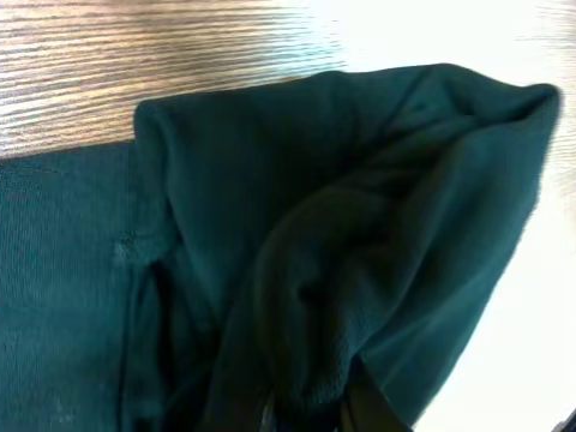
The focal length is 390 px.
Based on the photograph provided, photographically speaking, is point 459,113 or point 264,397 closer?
point 264,397

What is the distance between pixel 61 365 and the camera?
13.9 centimetres

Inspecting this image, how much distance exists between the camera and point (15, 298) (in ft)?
0.42

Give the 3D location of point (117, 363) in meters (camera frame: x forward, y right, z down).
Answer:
(0.148, -0.063, 0.055)

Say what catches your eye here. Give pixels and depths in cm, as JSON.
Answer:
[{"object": "black shirt", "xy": [323, 228], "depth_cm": 15.0}]

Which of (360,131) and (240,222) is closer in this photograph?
(240,222)

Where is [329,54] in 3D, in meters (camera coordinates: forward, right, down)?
(0.177, 0.019, -0.074)

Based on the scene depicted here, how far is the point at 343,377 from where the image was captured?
0.233 feet

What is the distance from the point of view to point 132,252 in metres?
0.14

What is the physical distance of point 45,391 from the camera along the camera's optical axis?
13.8 cm

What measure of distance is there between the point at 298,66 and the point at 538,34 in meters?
0.21

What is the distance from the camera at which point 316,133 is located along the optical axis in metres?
0.17

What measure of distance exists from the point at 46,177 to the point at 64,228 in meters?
0.02

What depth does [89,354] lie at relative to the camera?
143 mm

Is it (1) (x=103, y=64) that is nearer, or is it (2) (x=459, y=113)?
(1) (x=103, y=64)

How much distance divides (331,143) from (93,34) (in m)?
0.10

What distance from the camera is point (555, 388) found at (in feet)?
1.34

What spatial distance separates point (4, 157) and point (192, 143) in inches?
2.24
